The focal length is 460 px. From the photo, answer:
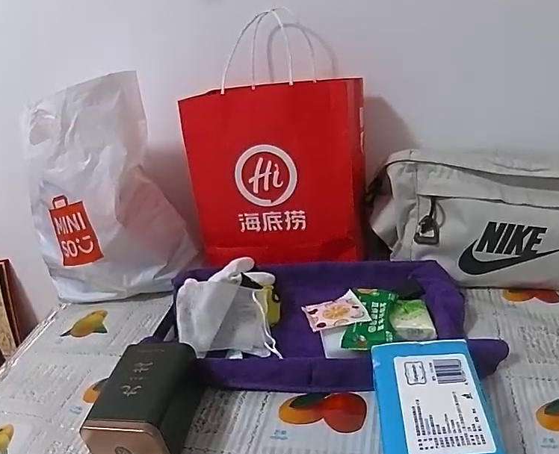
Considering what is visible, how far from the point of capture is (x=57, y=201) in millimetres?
606

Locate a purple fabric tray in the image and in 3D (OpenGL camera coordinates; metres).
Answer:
(338, 366), at (0.055, -0.132, -0.420)

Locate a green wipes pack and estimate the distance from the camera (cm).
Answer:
[415, 321], 47.5 cm

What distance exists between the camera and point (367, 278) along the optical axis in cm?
59.6

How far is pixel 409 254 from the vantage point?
1.970 ft

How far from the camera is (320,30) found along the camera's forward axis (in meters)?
0.654

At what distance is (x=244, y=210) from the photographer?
643mm

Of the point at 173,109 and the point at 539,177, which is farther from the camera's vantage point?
the point at 173,109

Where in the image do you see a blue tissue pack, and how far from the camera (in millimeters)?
(437, 421), 302 millimeters

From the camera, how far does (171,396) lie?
382mm

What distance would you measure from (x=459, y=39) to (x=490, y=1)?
8.2cm

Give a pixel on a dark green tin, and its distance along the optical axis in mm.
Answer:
[139, 408], 359 mm

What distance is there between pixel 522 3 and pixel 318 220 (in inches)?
17.80

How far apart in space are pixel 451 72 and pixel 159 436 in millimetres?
607

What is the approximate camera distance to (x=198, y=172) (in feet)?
2.113

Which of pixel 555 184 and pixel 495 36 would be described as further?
pixel 495 36

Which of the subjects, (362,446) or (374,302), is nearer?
(362,446)

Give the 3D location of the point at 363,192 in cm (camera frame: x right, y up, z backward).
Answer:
(12.0, 5.2, -66.7)

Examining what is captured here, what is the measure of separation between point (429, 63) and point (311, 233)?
0.309m

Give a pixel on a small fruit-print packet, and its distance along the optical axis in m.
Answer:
(334, 314), 0.488 m

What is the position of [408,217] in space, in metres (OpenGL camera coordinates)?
(0.172, 0.015, -0.608)

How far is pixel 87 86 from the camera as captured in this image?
552 millimetres
